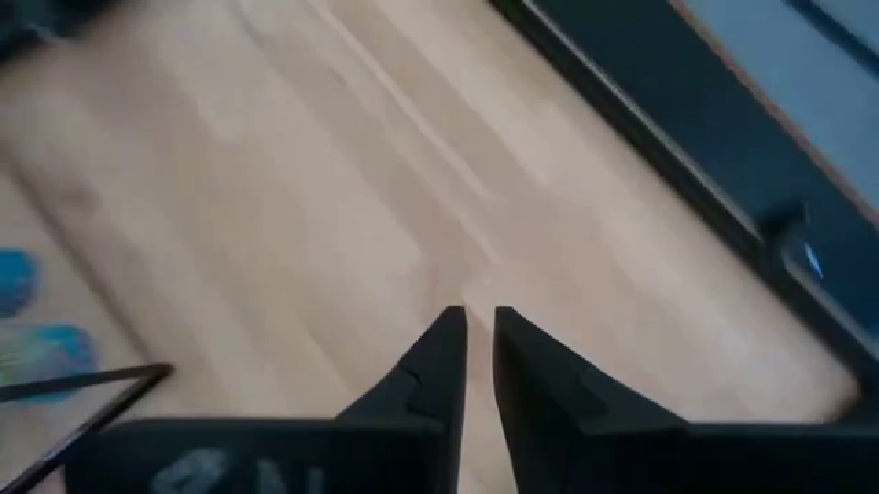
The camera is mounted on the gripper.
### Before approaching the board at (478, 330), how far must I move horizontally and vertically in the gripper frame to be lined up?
0.029 meters right and 0.181 meters down.

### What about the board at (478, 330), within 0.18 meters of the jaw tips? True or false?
False.

